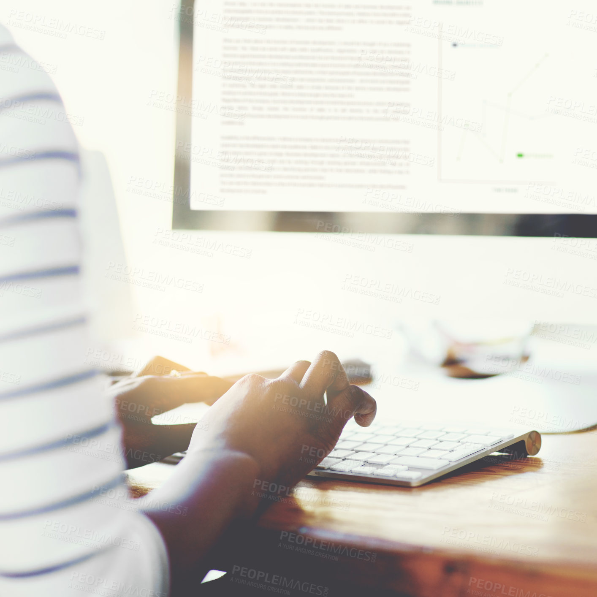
What does the white keyboard at pixel 411,452 measure lengthwise?
Answer: At its longest, the white keyboard at pixel 411,452 measures roughly 28.7 centimetres.
The keyboard key at pixel 420,462 length?
Answer: In the real world, the longest dimension of the keyboard key at pixel 420,462 is about 4.1 centimetres.
Not the pixel distance, the real one: how far is the white keyboard at pixel 411,452 from the keyboard key at pixel 420,462?
Answer: In the real scene, the white keyboard at pixel 411,452 and the keyboard key at pixel 420,462 are separated by 2.3 centimetres, point to point.
Checking: how far is the keyboard key at pixel 420,462 from my camera right now?
Answer: The estimated depth of the keyboard key at pixel 420,462 from the camera is 45.9 centimetres.
